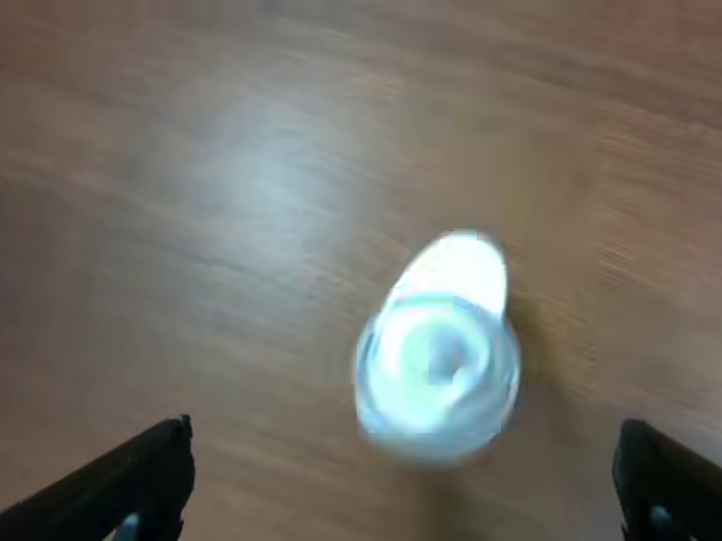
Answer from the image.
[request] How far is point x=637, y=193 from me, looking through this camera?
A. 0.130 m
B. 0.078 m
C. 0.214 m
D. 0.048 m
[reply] C
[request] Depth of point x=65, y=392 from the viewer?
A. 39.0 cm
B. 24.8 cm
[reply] B
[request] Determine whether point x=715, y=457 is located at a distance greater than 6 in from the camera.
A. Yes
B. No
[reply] A
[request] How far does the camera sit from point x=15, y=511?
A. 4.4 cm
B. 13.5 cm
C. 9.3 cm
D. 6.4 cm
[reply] D
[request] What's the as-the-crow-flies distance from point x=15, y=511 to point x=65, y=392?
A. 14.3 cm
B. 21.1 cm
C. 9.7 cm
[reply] B
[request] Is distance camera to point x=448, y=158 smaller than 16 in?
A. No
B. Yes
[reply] B
